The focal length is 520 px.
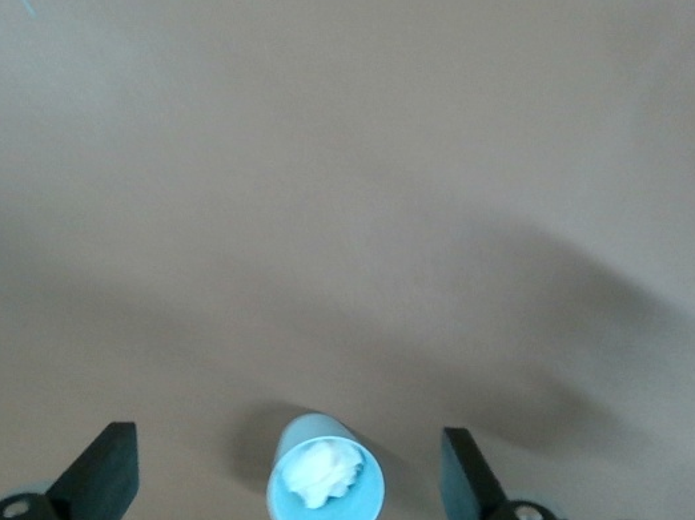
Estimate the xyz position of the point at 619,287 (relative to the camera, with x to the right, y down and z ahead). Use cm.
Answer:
(23.3, 2.4, 45.1)

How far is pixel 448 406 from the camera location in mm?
431

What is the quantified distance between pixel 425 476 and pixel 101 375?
273 mm

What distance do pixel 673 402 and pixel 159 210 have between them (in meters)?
0.465

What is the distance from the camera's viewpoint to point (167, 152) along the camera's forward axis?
391 mm

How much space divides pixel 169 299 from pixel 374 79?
0.783ft

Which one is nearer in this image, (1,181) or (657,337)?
(1,181)

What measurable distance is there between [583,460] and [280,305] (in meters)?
0.294

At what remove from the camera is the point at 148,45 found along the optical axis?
0.387m

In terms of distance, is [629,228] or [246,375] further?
[629,228]

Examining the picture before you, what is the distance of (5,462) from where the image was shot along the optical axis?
38.0 cm

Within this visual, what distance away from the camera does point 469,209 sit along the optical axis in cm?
42.9

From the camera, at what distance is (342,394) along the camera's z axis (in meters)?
0.417

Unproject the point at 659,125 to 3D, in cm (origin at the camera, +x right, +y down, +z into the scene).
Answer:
(26.8, -11.5, 45.3)

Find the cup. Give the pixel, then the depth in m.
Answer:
(326, 482), 0.386 m

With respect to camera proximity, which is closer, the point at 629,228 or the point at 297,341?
the point at 297,341

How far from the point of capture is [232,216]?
400mm

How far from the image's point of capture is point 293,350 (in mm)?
411
